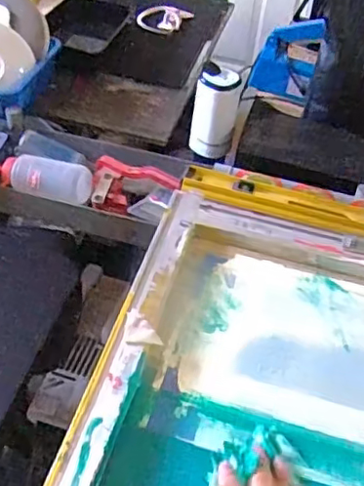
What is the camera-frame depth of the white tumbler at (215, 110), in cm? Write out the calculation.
Opposite edges: (224, 64), (205, 158)
Real span across the view ≈ 14.8 cm
Apparent span = sqrt((224 - 205)^2 + (158 - 64)^2) = 96 px
Focal length ≈ 590 px
Distance from the camera = focal length * real span / apparent span = 590 * 14.8 / 96 = 91.0 cm
